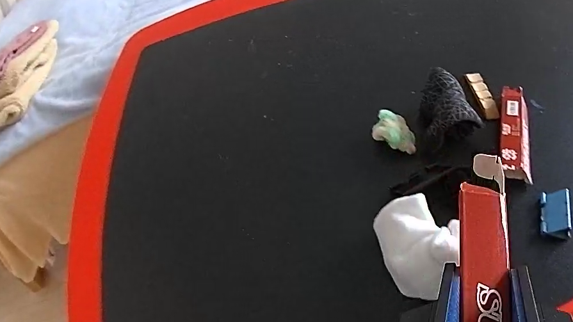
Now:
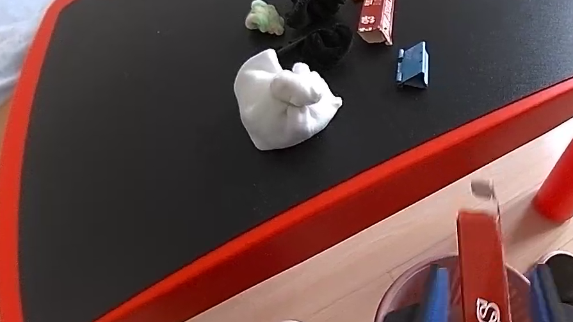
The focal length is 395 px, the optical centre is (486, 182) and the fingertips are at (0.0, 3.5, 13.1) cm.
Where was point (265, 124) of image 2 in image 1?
[419, 280]
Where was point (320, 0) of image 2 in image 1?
[459, 126]
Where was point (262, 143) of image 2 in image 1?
[409, 291]
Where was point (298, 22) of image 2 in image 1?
[433, 146]
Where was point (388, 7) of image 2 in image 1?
[526, 136]
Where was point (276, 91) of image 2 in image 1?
[434, 252]
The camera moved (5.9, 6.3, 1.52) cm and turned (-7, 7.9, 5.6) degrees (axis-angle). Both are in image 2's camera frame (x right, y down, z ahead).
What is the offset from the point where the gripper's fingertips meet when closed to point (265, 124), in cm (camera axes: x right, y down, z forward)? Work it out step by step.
Match in image 1: (419, 280)
Lens distortion: too large to triangulate
Depth: about 18.8 cm
Right of the camera: about -11.9 cm
Down from the camera: about -3.2 cm
From the fingertips = (right, down, depth) - fingertips = (-11.9, -3.2, 18.8) - (0.0, 3.5, 13.1) = (-11.9, -6.7, 5.7) cm
Is that point where the fingertips would close? no
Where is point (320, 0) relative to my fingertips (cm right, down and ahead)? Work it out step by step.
Match in image 1: (459, 126)
Lens distortion: too large to triangulate
Depth: about 24.7 cm
Right of the camera: about -12.1 cm
Down from the camera: about -13.2 cm
From the fingertips = (right, down, depth) - fingertips = (-12.1, -13.2, 24.7) - (0.0, 3.5, 13.1) = (-12.1, -16.7, 11.6) cm
Is that point where the fingertips would close? no
